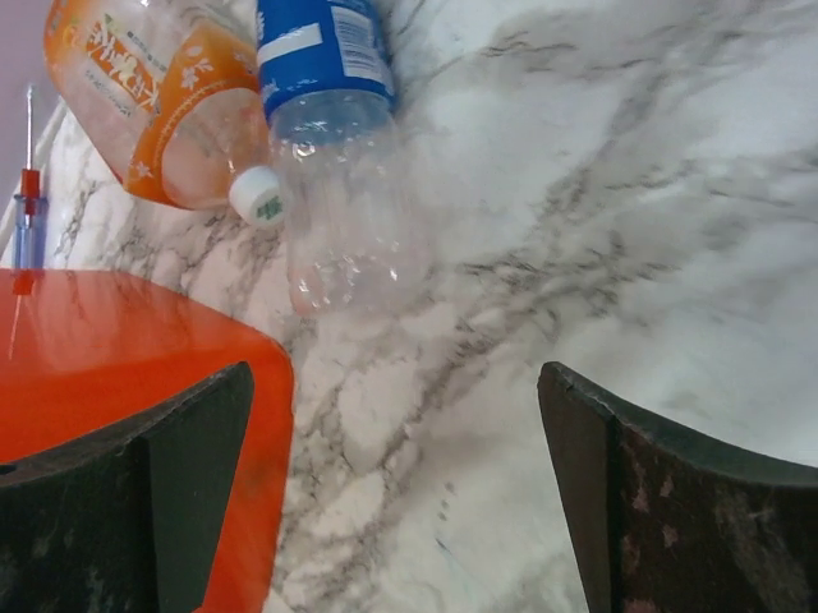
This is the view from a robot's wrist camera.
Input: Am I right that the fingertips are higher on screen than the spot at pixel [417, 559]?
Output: Yes.
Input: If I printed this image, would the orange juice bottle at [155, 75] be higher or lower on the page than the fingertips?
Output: Higher.
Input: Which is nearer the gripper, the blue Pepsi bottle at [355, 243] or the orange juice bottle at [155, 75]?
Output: The blue Pepsi bottle.
